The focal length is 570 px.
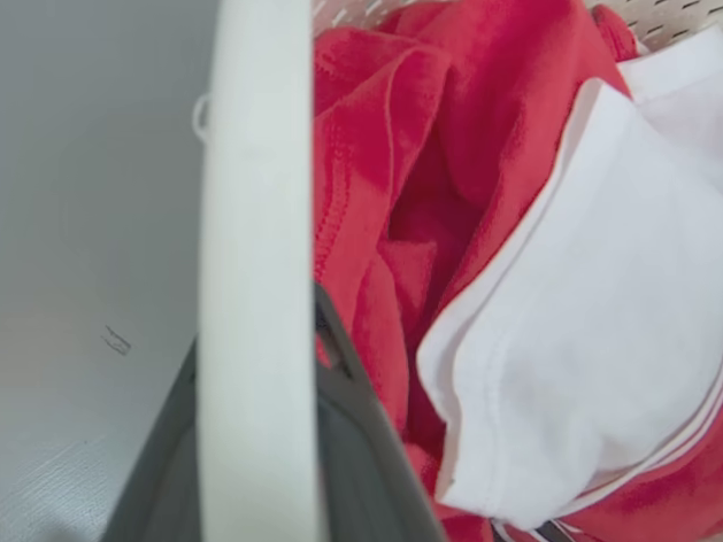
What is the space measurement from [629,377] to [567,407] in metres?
0.025

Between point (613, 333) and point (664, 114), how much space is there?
3.09 inches

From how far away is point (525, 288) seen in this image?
5.35 inches

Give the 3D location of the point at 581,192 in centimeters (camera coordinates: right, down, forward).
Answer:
(4.9, -1.8, 13.7)

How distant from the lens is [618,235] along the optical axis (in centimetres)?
15.0

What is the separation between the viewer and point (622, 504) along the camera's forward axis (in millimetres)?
195

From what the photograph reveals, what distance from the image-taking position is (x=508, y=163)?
0.131m

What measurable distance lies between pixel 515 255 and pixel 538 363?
0.100ft

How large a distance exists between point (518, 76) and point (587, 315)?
0.061m

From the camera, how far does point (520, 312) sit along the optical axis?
137 millimetres

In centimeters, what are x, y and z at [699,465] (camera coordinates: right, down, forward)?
(10.7, 6.3, 20.0)

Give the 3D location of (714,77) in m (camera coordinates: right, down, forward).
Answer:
(0.112, -0.062, 0.199)

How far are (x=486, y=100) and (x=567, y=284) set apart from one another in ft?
0.155

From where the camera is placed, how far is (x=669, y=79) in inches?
7.34

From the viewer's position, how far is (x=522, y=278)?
0.441 ft

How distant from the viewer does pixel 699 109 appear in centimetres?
20.1

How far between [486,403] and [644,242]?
6.0 cm

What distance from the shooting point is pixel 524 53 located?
13.7 cm
